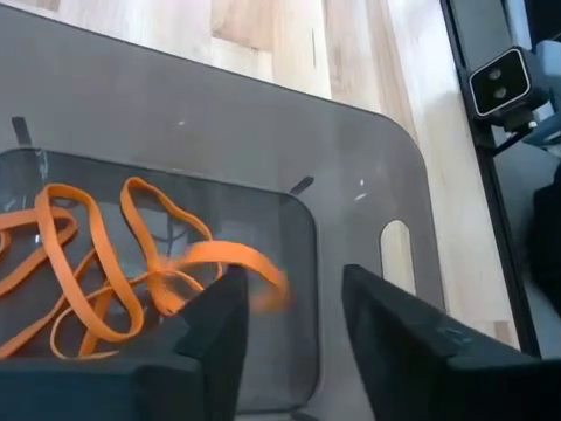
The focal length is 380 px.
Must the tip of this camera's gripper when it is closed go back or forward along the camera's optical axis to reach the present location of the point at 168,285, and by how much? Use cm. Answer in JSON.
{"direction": "forward", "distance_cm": 6.5}

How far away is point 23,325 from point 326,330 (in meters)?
0.146

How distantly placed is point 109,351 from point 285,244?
10.6 cm

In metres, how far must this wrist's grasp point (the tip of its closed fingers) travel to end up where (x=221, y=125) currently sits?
0.087

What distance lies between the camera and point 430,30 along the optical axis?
356mm

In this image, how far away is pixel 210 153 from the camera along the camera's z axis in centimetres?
18.9

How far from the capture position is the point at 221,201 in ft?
0.688

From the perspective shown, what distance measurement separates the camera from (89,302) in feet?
0.508

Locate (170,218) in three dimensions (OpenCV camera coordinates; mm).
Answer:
(-57, 4, 192)

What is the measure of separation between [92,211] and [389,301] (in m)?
0.140

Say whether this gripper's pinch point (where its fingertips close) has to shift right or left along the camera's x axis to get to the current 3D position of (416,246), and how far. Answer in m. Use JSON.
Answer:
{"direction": "right", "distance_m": 0.053}

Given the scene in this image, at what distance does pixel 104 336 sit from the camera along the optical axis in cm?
15.1

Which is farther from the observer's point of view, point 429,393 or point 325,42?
point 325,42

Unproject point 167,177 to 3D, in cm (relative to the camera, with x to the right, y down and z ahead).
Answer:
(-6.0, -1.8, 19.9)

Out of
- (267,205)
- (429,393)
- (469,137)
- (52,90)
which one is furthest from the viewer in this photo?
(469,137)

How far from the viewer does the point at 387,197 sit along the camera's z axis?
183 millimetres

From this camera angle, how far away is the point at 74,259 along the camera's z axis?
163 millimetres

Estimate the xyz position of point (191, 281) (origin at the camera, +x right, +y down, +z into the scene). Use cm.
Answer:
(-4.3, 3.4, 17.8)

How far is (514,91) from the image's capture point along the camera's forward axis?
0.991 feet

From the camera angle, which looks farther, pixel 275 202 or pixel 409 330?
pixel 275 202

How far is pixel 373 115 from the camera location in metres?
0.165

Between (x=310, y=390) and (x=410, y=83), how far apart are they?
0.823 ft

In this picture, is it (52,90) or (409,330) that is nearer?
(409,330)

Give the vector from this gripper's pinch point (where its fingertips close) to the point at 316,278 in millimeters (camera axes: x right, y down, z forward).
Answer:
(16, 20, 112)

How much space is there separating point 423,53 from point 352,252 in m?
0.212

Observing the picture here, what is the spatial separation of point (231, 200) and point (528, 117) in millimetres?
250

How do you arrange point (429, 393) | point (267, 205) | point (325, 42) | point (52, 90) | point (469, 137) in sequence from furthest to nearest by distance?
point (469, 137)
point (325, 42)
point (267, 205)
point (52, 90)
point (429, 393)
